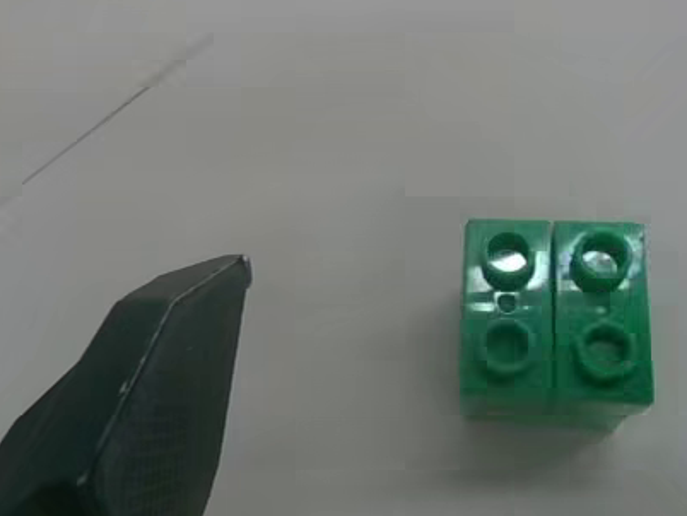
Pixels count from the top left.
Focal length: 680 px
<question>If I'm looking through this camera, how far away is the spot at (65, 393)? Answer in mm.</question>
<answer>66 millimetres</answer>
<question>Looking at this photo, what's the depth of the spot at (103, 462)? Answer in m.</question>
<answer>0.059 metres</answer>
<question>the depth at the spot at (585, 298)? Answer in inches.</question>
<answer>4.8 inches</answer>
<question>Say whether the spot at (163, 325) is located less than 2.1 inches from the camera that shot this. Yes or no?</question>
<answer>no</answer>
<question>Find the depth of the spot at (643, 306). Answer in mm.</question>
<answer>118 millimetres</answer>
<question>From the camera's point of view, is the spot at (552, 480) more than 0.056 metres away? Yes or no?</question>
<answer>yes</answer>
